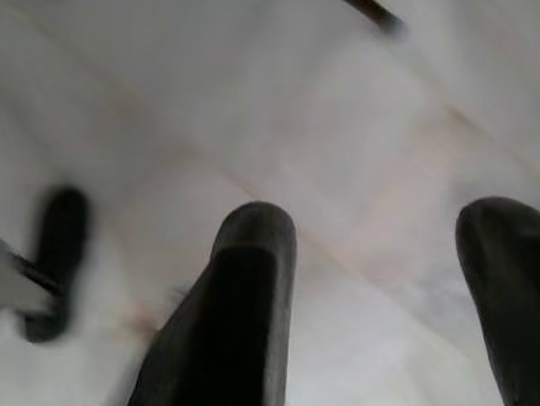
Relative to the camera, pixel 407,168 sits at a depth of 24.8 inches.
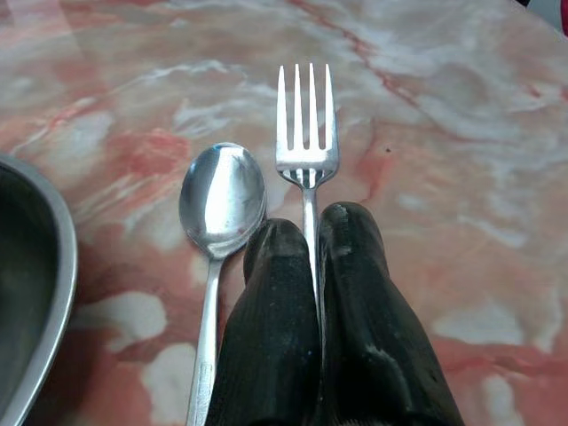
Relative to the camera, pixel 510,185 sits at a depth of 7.6 inches.
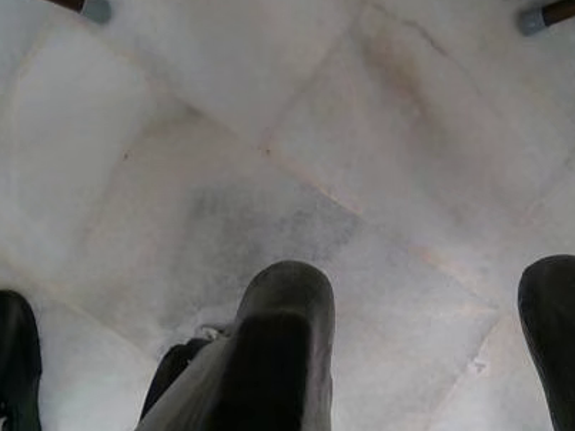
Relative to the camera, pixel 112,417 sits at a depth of 24.5 inches.
